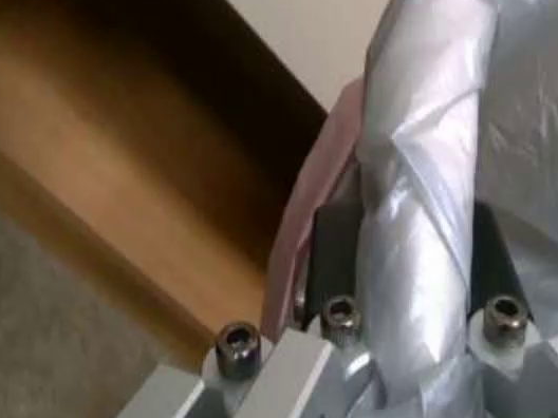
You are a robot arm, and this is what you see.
Find the depth of point (495, 320). Tell me briefly.
Answer:
Close to 96 mm.
I want the one farther from the camera, point (191, 274) or point (308, 49). Tell me briefly.
Answer:
Point (191, 274), I'd say.
Point (21, 54) is how far from the camera? Tell me briefly.
Answer:
Around 468 mm.
